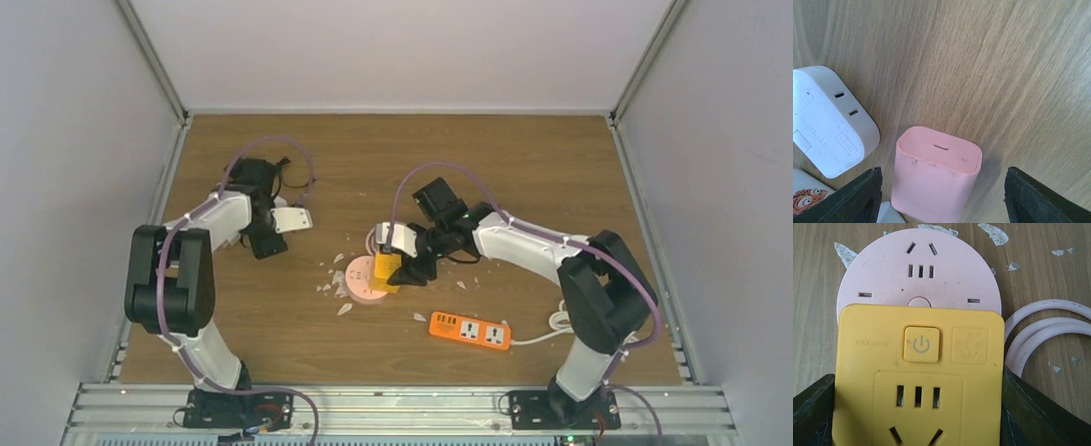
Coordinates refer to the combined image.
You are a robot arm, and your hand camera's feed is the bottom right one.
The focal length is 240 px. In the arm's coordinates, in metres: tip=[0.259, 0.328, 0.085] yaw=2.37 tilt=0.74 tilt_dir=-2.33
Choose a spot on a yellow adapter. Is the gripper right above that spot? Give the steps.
Yellow adapter: at (920, 369)
Where the gripper would land: (916, 385)
Gap right in the picture ≈ 0.002 m
Gap up in the picture ≈ 0.006 m
Picture right, in the arm's axes = (cos(yaw), sin(yaw)) = (cos(2.37), sin(2.37)) = (-0.717, 0.697)
Picture up, in the arm's axes = (-sin(yaw), cos(yaw)) = (-0.697, -0.717)
Move = gap right × picture right + gap up × picture up = 0.002 × (-0.717, 0.697) + 0.006 × (-0.697, -0.717) = (-0.006, -0.003) m
Goal = tip + move = (0.259, 0.328) + (-0.006, -0.003) = (0.253, 0.325) m
Distance to move = √((-0.006)² + (-0.003)²) = 0.007 m
Lined up (within 0.02 m)? 0.007 < 0.02, so yes
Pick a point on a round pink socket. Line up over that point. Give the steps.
Round pink socket: at (920, 264)
Where the gripper would land: (916, 385)
Gap right in the picture ≈ 0.003 m
Gap up in the picture ≈ 0.070 m
Picture right, in the arm's axes = (cos(yaw), sin(yaw)) = (cos(2.37), sin(2.37)) = (-0.717, 0.697)
Picture up, in the arm's axes = (-sin(yaw), cos(yaw)) = (-0.697, -0.717)
Move = gap right × picture right + gap up × picture up = 0.003 × (-0.717, 0.697) + 0.070 × (-0.697, -0.717) = (-0.051, -0.048) m
Goal = tip + move = (0.259, 0.328) + (-0.051, -0.048) = (0.208, 0.280) m
Distance to move = √((-0.051)² + (-0.048)²) = 0.070 m
Lined up before moving (within 0.02 m)? 0.070 ≥ 0.02, so no
